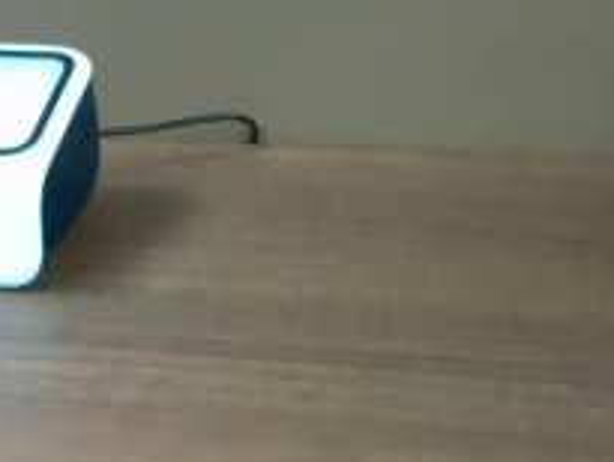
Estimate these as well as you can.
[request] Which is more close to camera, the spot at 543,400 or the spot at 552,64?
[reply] the spot at 543,400
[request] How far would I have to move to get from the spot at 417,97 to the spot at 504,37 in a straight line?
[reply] 6.7 cm
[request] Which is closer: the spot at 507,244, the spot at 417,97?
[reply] the spot at 507,244
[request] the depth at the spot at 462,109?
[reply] 61.9 cm
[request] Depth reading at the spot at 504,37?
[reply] 59.4 cm
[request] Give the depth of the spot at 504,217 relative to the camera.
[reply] 55.1 cm
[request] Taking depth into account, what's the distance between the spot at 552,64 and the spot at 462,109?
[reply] 6.3 cm
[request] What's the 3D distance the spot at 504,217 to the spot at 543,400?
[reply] 16.3 cm
